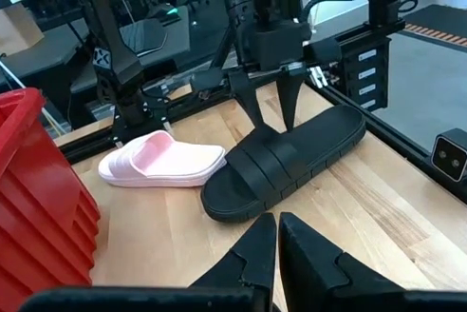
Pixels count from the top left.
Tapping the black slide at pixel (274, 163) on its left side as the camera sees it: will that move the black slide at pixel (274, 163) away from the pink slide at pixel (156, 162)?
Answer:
yes
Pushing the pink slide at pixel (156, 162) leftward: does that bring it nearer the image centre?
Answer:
no
